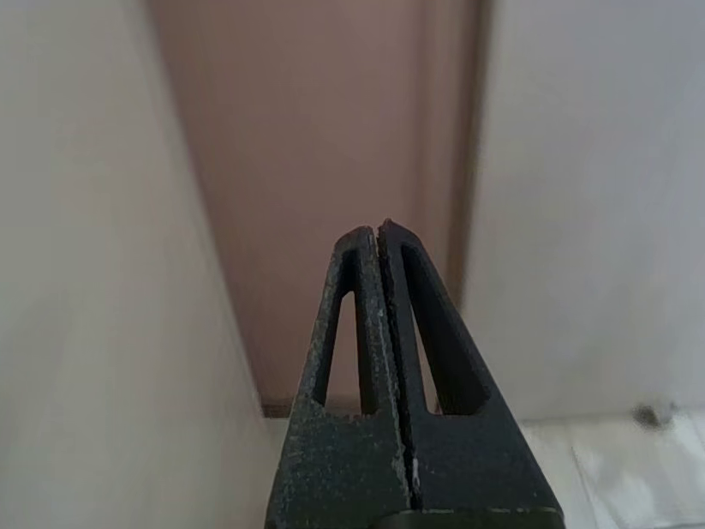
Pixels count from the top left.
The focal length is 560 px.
Measured from the camera, the spot at (x=173, y=395) is 47.7 cm away.
Measured from the camera, the spot at (x=618, y=148) is 58.2 cm away.
Measured from the camera, the spot at (x=211, y=20) is 55.1 cm away.
Measured from the camera, the spot at (x=433, y=198) is 65.2 cm away.
Measured from the camera, the spot at (x=230, y=271) is 77.7 cm away.
Measured from the camera, the spot at (x=228, y=397) is 63.9 cm away.
As the crow flies, the spot at (x=211, y=20) to the spot at (x=228, y=397) is 41.0 cm.
The spot at (x=230, y=271) lies at a distance from the spot at (x=618, y=148) of about 50.2 cm.
